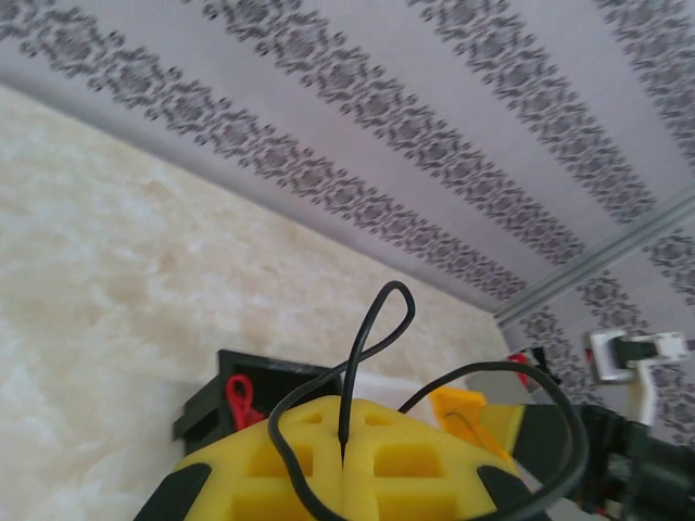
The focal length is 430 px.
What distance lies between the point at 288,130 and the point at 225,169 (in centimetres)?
9.8

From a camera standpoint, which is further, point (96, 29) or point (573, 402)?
point (573, 402)

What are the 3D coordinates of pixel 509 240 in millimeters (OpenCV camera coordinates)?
(307, -43, 773)

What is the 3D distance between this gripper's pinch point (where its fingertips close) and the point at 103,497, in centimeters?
26.6

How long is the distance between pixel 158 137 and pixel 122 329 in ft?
0.832

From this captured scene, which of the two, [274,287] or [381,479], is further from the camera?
[274,287]

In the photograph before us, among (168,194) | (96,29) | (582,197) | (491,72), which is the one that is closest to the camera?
(96,29)

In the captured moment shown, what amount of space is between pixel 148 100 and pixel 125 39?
64 millimetres

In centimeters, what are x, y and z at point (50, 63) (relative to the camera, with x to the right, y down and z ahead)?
(-28.8, -19.9, 41.9)

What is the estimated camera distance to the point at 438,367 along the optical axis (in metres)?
0.655

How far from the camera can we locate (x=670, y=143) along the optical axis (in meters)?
0.657

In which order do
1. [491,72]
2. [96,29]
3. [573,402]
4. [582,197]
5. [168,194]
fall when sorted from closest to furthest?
[96,29]
[168,194]
[491,72]
[582,197]
[573,402]

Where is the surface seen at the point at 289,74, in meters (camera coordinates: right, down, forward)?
(-0.057, -0.212, 0.475)

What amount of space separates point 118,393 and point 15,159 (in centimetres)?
23.5

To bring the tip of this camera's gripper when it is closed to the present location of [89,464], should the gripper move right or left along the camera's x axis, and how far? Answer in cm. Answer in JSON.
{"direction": "left", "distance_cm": 16.7}

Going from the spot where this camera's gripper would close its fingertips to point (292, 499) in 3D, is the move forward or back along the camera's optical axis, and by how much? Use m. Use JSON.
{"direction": "back", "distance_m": 0.034}

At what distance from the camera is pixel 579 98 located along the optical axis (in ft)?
1.859

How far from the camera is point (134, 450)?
30.3cm

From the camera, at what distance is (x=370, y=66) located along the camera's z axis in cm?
48.5

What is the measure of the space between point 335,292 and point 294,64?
0.288 m

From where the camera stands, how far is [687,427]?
2.168 ft

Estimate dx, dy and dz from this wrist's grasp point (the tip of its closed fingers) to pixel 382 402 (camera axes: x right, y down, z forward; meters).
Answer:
(0.042, 0.104, 0.334)

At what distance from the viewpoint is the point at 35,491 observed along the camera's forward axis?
25.5 centimetres

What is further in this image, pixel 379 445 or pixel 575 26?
pixel 575 26

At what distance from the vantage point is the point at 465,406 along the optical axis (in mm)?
507

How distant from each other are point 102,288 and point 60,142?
0.171 m

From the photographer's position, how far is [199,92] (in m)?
0.470
